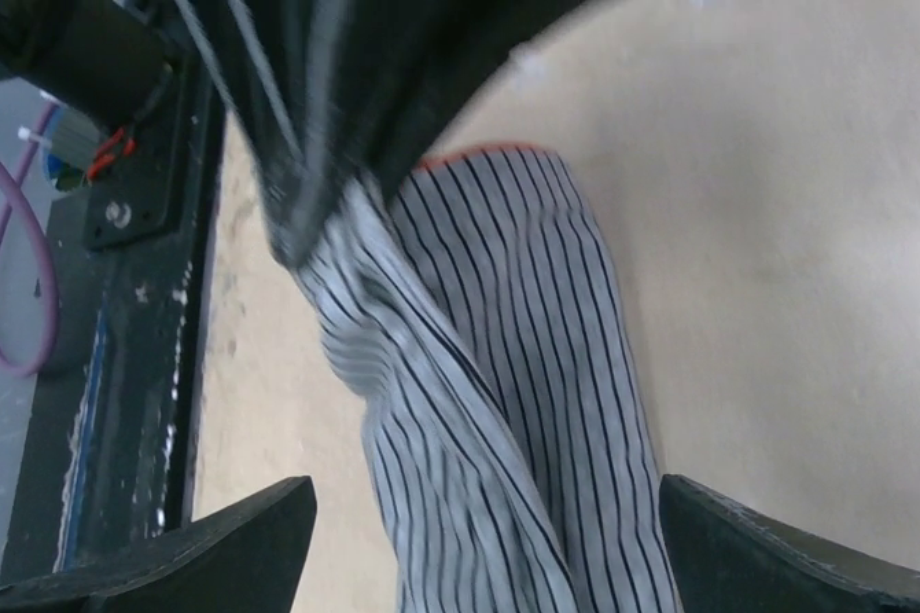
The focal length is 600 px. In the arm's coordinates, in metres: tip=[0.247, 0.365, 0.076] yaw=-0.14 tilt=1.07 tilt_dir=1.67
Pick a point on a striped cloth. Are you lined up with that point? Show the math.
Striped cloth: pixel (457, 281)
Where the gripper would land if it went straight down: (499, 486)
Offset right in the image ≈ -0.023 m
Offset up in the image ≈ 0.068 m
Image right, in the arm's axes = (cos(yaw), sin(yaw)) = (cos(-0.14), sin(-0.14)) = (0.990, -0.140)
Image up, in the arm's axes = (-sin(yaw), cos(yaw)) = (0.140, 0.990)
Move = offset right × image right + offset up × image up = -0.023 × (0.990, -0.140) + 0.068 × (0.140, 0.990) = (-0.013, 0.071) m
Target = tip + move = (0.247, 0.365) + (-0.013, 0.071) = (0.234, 0.436) m
Length of the move = √((-0.013)² + 0.071²) = 0.072 m
Lined up (within 0.02 m)? 0.072 ≥ 0.02, so no
